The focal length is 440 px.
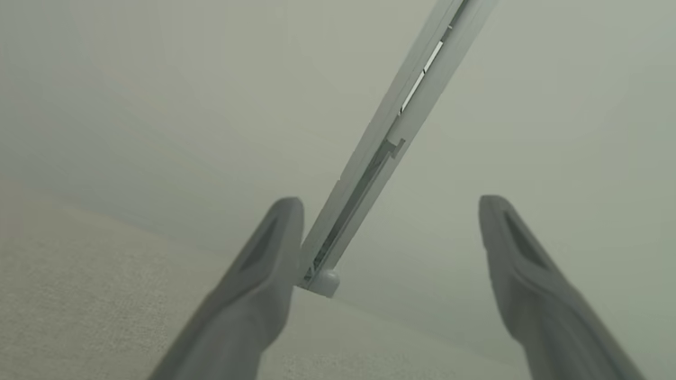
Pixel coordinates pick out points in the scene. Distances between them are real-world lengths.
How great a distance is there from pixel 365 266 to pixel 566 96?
0.420 metres

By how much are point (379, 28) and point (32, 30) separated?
44.2 cm

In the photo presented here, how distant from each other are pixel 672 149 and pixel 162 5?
789 millimetres

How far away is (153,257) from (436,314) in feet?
1.767

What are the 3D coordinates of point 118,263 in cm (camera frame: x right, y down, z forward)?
(-16.8, 5.6, 37.3)

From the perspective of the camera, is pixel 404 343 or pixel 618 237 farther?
pixel 618 237

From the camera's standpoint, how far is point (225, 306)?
3.17 inches

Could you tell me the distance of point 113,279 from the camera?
0.352 m

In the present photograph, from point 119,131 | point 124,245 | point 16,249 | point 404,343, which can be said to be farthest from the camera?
point 119,131

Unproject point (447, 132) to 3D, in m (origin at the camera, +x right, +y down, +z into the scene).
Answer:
(0.166, -0.085, 0.657)

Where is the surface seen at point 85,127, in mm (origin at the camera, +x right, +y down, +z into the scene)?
(-343, -86, 645)

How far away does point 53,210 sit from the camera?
1.313 ft

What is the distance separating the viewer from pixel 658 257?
29.01 inches

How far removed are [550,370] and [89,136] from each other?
2.299 feet

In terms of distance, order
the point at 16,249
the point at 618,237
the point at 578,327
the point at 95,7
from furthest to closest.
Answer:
the point at 618,237
the point at 95,7
the point at 16,249
the point at 578,327

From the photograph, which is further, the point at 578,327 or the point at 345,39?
the point at 345,39

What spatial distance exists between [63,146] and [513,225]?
706 millimetres

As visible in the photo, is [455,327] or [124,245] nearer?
[124,245]

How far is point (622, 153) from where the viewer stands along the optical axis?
2.166 ft

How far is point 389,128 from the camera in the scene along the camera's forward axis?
654 millimetres

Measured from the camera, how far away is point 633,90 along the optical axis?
61.8 cm

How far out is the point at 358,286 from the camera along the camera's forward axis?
776mm

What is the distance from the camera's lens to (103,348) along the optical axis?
29.3cm
